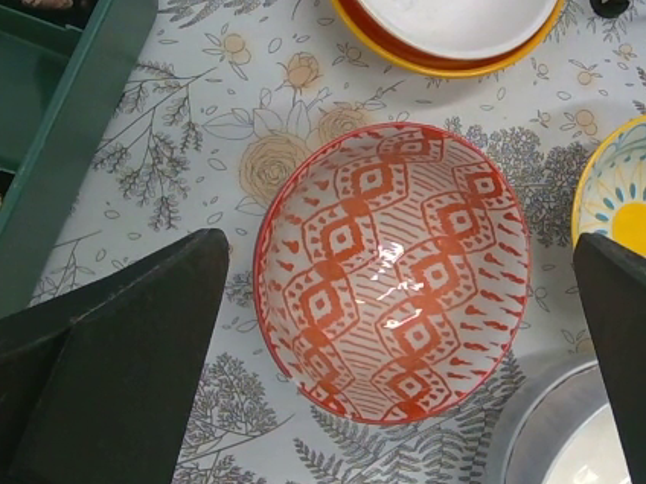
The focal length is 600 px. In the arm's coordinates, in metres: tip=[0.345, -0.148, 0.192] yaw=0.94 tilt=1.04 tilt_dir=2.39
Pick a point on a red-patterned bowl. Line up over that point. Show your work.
Red-patterned bowl: at (392, 251)
Going straight down, the gripper lands at: (344, 253)
Gap right in the image ≈ 0.023 m
Gap up in the image ≈ 0.001 m
Image right, in the arm's axes = (cos(yaw), sin(yaw)) = (cos(0.94), sin(0.94)) = (0.590, 0.808)
Image up, in the arm's axes = (-sin(yaw), cos(yaw)) = (-0.808, 0.590)
Move = gap right * image right + gap up * image up = 0.023 * (0.590, 0.808) + 0.001 * (-0.808, 0.590) = (0.013, 0.019) m
Goal = tip + move = (0.345, -0.148) + (0.013, 0.019) = (0.358, -0.129) m
Distance to move = sqrt(0.013^2 + 0.019^2) = 0.023 m
Lined up to begin with (within 0.02 m)? 0.023 >= 0.02, so no
